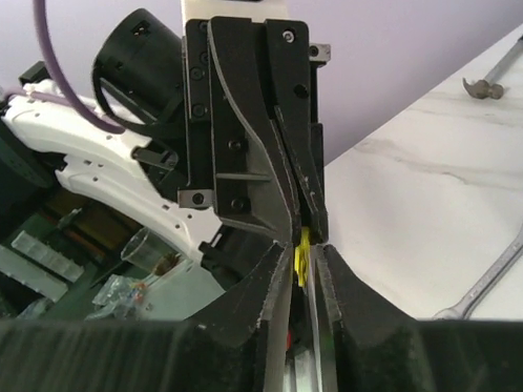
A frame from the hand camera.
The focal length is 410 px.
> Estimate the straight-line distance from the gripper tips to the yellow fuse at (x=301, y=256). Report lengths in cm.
About 0.4 cm.
